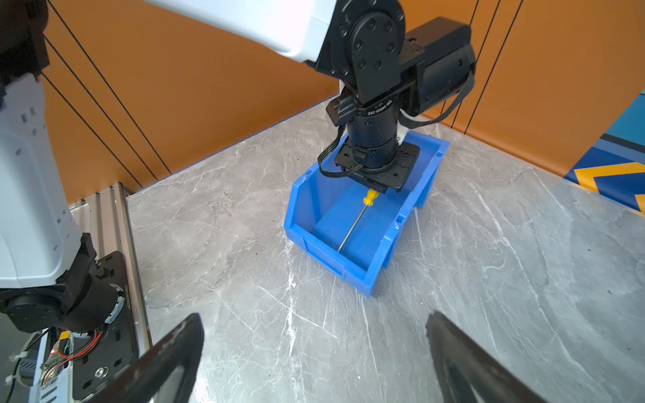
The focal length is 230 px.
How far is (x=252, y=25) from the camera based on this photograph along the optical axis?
14.8 centimetres

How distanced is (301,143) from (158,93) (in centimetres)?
33.6

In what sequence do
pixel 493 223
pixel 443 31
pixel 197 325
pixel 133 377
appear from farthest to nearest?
pixel 493 223
pixel 443 31
pixel 197 325
pixel 133 377

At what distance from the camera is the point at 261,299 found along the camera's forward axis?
1.115ft

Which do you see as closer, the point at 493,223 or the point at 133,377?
the point at 133,377

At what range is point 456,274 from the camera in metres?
0.335

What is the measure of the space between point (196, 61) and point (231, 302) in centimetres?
48.9

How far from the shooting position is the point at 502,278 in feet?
1.069

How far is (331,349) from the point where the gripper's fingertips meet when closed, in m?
0.239

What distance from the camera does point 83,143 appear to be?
0.476m

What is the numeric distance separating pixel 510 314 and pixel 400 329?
0.146m

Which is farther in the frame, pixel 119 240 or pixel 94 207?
pixel 94 207

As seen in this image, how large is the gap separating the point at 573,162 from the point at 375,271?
482mm

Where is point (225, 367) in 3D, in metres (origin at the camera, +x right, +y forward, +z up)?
(-0.114, 0.288, -0.207)

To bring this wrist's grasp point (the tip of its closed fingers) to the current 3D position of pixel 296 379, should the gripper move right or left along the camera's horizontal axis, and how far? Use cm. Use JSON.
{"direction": "left", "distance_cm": 2.2}

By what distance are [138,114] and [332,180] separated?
0.458 meters

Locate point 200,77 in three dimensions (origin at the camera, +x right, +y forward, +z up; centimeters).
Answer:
(-27.0, 53.3, 25.9)

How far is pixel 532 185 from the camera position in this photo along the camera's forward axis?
427 millimetres

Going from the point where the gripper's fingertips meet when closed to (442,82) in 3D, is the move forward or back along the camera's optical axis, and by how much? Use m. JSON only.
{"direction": "forward", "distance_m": 0.122}

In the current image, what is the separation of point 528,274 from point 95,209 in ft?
2.694

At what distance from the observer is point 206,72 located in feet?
1.760

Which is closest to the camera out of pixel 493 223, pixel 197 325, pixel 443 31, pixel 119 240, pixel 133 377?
pixel 133 377

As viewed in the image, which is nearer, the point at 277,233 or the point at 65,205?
the point at 65,205

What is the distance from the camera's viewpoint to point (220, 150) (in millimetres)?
663

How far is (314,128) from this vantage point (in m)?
0.623

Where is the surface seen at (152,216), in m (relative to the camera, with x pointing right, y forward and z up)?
(-0.339, 0.471, -0.044)

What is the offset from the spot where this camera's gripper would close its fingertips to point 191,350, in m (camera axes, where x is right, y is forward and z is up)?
(-0.046, -0.008, -0.005)
